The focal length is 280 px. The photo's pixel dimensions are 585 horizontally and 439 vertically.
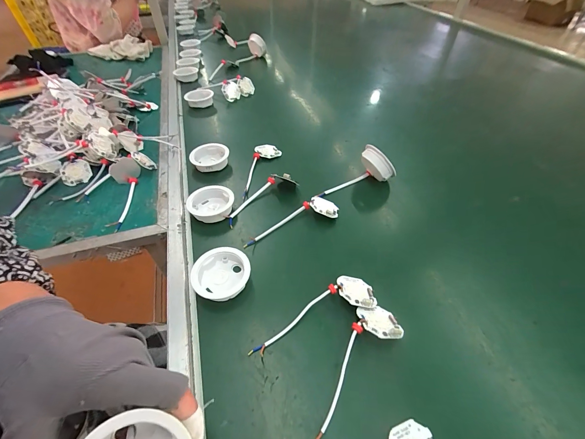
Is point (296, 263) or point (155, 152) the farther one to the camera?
point (155, 152)

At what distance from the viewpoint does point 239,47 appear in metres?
1.078

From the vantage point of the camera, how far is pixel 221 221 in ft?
1.445

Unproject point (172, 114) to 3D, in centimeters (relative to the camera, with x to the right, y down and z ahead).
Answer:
(-30.2, -26.4, 70.1)

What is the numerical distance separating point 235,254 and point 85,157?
39.3 cm

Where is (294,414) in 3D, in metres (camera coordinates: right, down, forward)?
(0.002, 0.187, 0.269)

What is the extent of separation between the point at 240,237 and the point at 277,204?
0.300ft

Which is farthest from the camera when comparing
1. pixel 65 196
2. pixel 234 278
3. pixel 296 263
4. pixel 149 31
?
pixel 149 31

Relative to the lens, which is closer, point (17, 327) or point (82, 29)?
point (17, 327)

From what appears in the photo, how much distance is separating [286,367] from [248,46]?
41.99 inches

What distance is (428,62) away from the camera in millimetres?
1108

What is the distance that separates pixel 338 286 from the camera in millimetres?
344

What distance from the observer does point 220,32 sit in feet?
3.758

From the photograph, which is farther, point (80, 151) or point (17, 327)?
point (80, 151)

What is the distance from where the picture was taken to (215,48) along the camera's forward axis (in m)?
1.182

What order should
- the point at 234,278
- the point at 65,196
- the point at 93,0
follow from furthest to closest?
the point at 93,0, the point at 65,196, the point at 234,278

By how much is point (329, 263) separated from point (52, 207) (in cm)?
48.0

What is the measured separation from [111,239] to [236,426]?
1.079 feet

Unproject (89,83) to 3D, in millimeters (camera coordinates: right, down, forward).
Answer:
(-548, -365, 753)

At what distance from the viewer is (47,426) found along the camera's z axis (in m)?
0.165

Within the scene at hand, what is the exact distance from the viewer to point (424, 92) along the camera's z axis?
0.954 metres

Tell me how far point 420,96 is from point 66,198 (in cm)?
104.8

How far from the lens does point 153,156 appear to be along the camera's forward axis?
60.1 cm
